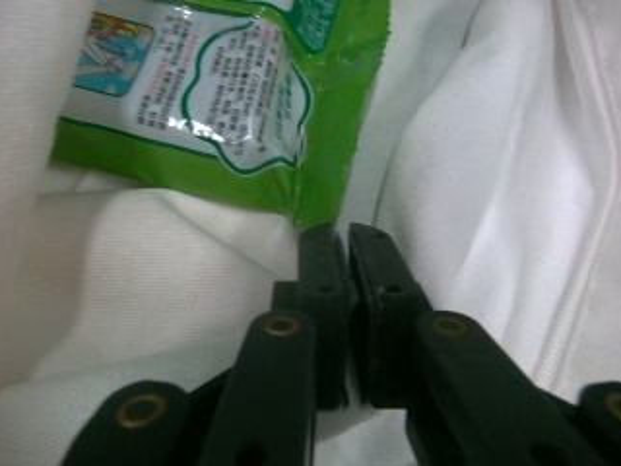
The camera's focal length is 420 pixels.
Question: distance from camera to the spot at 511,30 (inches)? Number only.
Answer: 5.7

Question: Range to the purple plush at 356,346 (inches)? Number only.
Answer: can't see any purple plush

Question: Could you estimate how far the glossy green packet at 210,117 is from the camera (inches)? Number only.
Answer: 4.3

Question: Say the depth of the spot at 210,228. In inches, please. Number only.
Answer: 4.0

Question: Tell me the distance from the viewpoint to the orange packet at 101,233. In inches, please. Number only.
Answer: no orange packet in view

